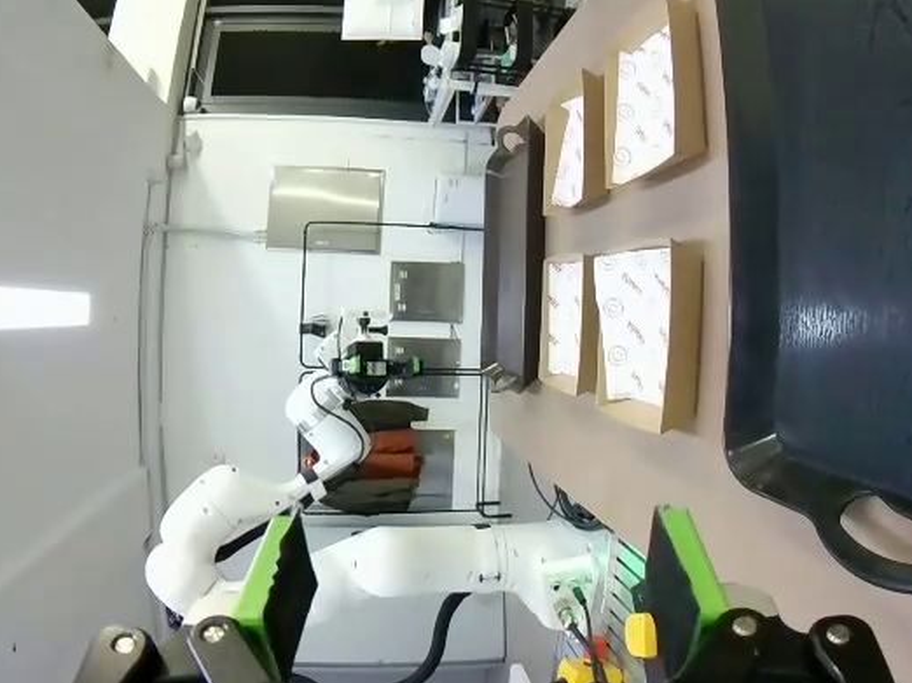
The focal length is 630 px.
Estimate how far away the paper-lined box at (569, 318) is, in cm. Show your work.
Physical span ≈ 15.1 cm
Endpoints: (566, 392), (573, 255)
Apparent span = sqrt((573 - 566)^2 + (392 - 255)^2) = 137 px
Distance from the camera = focal length * physical span / apparent span = 630 * 15.1 / 137 = 69.4 cm
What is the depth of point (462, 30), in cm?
293.5
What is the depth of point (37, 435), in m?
2.413
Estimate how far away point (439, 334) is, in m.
4.485
